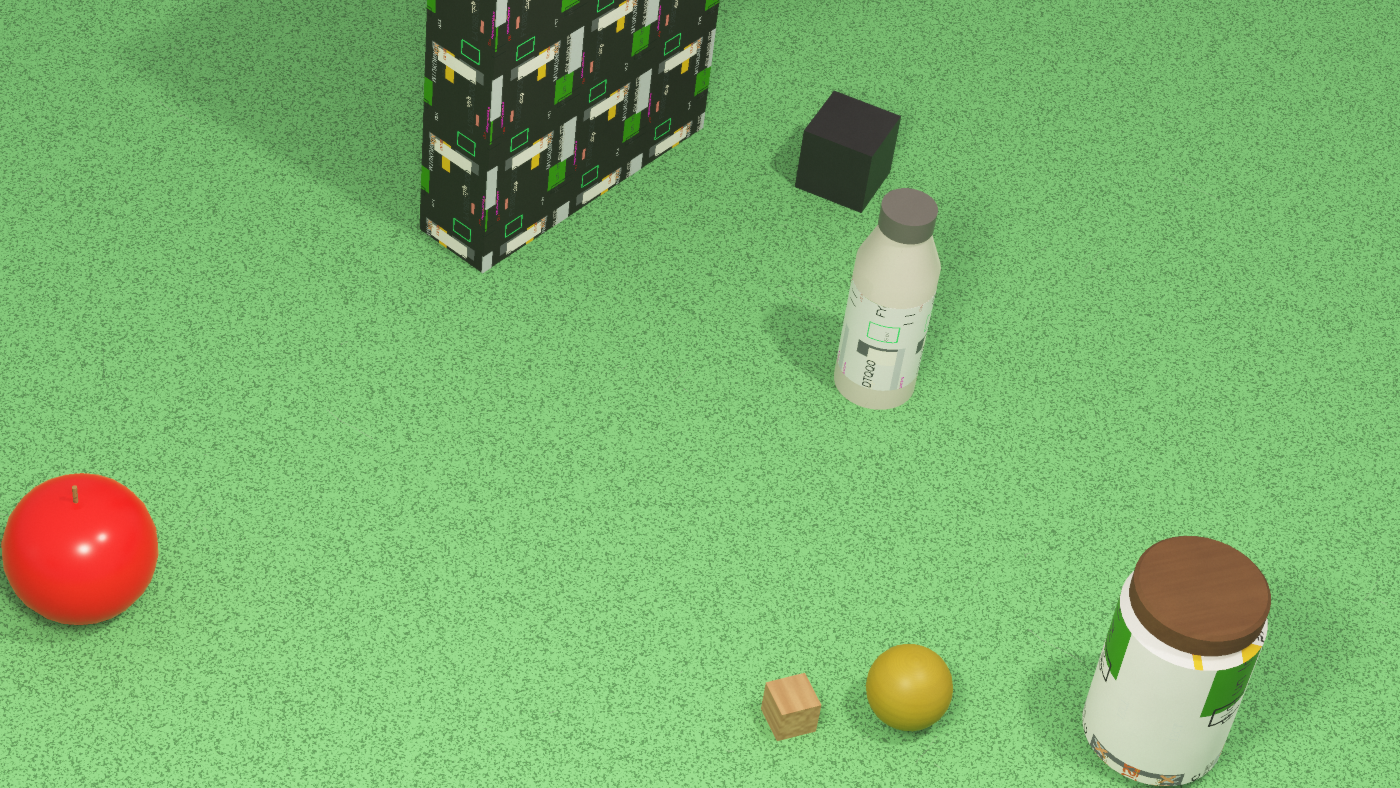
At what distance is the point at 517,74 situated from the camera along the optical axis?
4.744 ft

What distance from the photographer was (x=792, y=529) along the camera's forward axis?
1417 millimetres

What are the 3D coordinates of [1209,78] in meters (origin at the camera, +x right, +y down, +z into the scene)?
(0.327, -0.203, 1.727)

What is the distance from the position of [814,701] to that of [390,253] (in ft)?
1.303

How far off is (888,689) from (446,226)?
0.405 metres

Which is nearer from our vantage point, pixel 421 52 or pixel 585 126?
pixel 585 126

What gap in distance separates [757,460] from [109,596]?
1.173 feet

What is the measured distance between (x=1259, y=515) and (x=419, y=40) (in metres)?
0.598

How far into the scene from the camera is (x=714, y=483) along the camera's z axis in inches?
56.47

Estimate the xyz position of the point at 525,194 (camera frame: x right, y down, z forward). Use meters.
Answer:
(-0.099, -0.113, 1.520)

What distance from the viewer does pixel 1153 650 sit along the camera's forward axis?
4.116 feet

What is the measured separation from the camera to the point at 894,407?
4.882 feet

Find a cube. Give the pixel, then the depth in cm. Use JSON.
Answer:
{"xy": [847, 151], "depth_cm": 157.5}

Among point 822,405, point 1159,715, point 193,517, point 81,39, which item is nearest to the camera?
point 1159,715

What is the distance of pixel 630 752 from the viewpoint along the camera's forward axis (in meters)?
1.304

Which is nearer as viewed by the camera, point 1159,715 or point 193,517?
point 1159,715

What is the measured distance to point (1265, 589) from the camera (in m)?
1.263

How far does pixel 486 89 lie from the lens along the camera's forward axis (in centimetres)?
143.9

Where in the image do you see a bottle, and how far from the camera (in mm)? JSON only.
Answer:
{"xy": [890, 303], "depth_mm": 1429}
